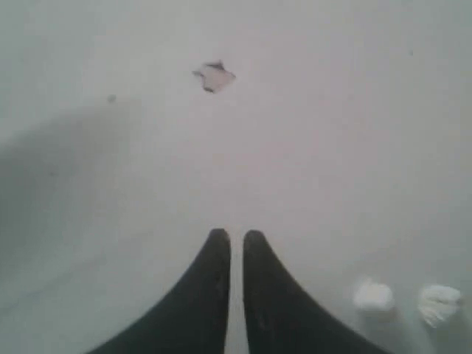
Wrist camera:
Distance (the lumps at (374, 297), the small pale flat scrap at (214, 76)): 0.164 metres
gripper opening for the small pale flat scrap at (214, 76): 0.019 metres
